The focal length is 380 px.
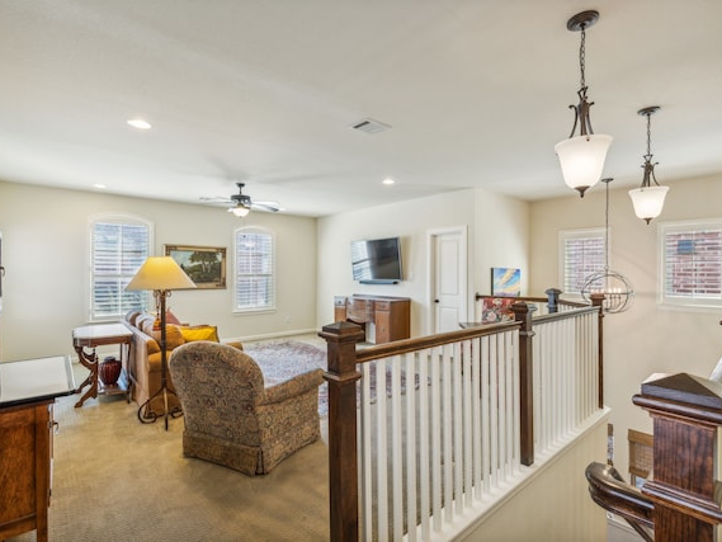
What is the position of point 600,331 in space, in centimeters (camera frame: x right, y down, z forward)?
(230, 58, 354)

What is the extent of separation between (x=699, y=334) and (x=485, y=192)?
11.1 feet

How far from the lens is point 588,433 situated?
3.19 m

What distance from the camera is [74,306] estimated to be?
19.1 ft

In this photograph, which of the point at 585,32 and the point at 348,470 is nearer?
the point at 348,470

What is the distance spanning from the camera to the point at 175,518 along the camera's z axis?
85.6 inches

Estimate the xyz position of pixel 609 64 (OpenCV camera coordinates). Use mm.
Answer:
(1512, -1256, 2239)

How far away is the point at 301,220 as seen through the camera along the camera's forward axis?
8512mm

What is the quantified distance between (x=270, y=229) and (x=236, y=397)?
5791 millimetres

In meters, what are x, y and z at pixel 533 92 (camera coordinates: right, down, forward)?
(1.22, -1.26, 2.61)

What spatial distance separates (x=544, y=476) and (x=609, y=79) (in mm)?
2731

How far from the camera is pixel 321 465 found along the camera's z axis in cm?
271

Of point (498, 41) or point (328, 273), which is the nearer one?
point (498, 41)

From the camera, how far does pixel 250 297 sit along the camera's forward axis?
769cm

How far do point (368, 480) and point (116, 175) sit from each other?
5.12 metres

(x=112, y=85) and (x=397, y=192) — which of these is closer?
(x=112, y=85)

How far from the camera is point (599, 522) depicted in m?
3.25

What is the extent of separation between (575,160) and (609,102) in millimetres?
1127

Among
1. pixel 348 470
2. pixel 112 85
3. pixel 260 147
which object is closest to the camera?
pixel 348 470

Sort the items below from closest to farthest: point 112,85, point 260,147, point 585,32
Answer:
point 585,32
point 112,85
point 260,147

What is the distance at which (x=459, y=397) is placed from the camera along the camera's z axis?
2057 millimetres

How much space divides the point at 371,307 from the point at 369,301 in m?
0.12

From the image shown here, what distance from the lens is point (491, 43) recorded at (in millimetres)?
2059
